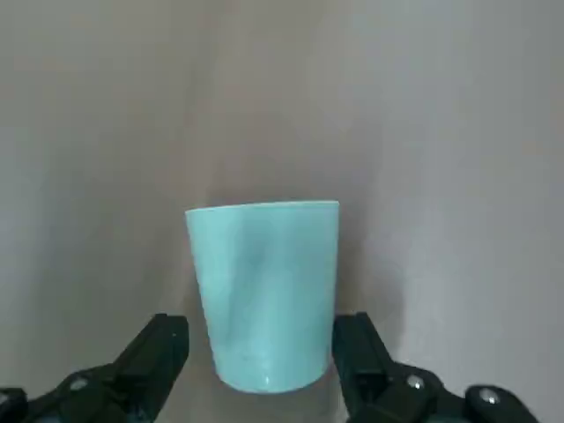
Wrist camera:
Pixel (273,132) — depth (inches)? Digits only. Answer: 8.5
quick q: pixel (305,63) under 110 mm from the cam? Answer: No.
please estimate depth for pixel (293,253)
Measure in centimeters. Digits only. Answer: 14.2
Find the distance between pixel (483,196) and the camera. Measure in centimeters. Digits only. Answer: 19.2
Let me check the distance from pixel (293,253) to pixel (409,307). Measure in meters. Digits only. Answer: 0.089
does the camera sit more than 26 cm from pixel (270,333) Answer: No.
